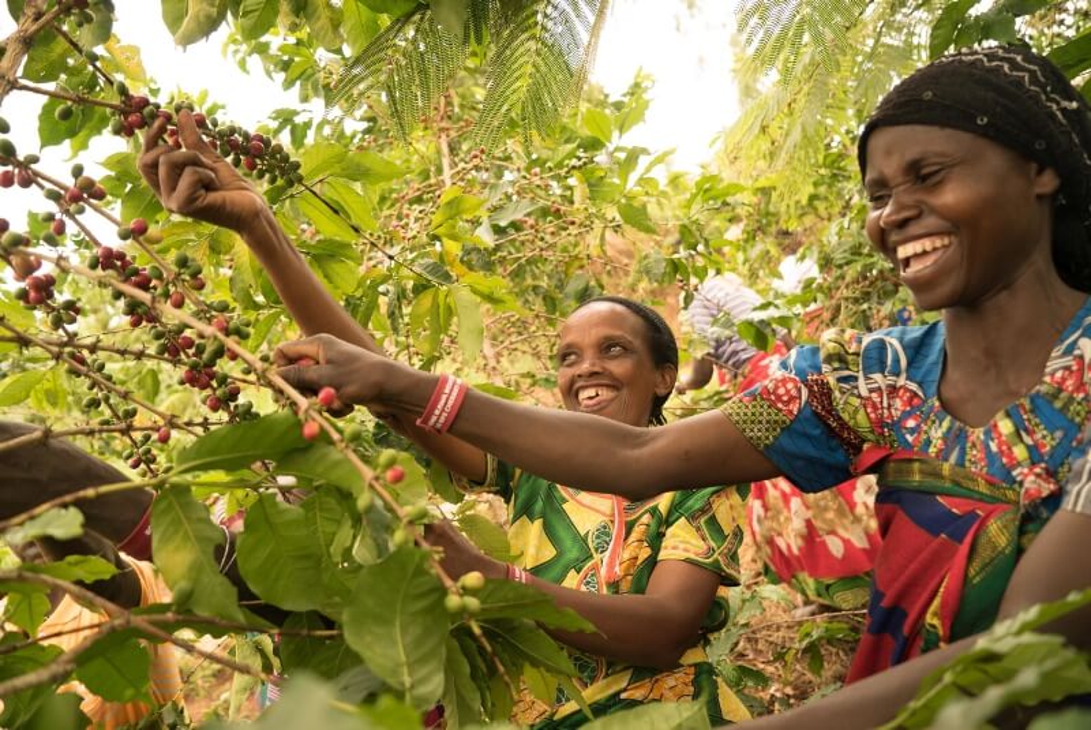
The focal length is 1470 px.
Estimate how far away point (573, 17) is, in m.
1.72
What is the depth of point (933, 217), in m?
1.65
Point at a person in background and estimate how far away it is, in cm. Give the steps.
Location: (776, 506)
Endpoints: (703, 283), (850, 607)
Size in the image = sqrt((850 - 703)^2 + (607 - 283)^2) = 356 px
True size ≈ 74.5 cm
Depth = focal length * true size / size in the image = 1470 * 74.5 / 356 = 307.6 cm
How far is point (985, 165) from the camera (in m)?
1.64
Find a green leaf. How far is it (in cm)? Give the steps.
Location: (401, 625)
Endpoints: (387, 557), (417, 708)
Size in the image = sqrt((417 - 387)^2 + (708 - 557)^2) = 154 px
True size ≈ 13.1 cm
Depth = focal length * true size / size in the image = 1470 * 13.1 / 154 = 125.0 cm
